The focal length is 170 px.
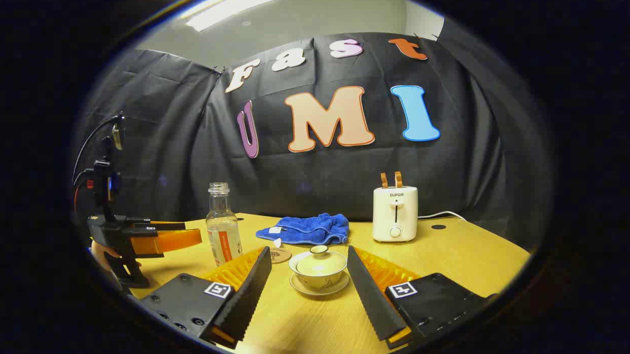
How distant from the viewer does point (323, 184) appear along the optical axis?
0.70 m

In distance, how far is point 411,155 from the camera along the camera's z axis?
56.7 centimetres

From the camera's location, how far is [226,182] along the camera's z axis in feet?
2.76

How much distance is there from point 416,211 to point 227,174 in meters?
0.92

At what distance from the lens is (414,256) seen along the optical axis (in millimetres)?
283

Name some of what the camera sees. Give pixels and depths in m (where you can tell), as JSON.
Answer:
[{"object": "teacup", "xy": [318, 271], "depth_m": 0.190}, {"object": "water bottle", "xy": [222, 225]}, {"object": "toaster", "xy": [394, 213], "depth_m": 0.390}, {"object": "towel", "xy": [307, 228], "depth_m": 0.511}, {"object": "round coaster", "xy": [281, 254], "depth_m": 0.347}]

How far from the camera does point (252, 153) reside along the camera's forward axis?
2.559 ft

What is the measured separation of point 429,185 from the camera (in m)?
0.54

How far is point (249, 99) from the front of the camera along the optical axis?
2.632ft

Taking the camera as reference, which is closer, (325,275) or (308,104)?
(325,275)

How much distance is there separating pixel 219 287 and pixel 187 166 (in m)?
1.10

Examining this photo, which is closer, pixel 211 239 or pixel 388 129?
pixel 211 239

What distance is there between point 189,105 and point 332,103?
0.99 m

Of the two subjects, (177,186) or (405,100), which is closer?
(405,100)

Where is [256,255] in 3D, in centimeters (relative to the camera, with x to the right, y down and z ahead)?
(-5.2, 7.9, 12.2)

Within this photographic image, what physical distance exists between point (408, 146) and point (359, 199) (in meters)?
0.32

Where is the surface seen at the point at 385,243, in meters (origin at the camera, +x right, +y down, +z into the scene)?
(0.204, 0.216, 0.407)

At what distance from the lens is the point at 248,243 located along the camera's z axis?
420mm
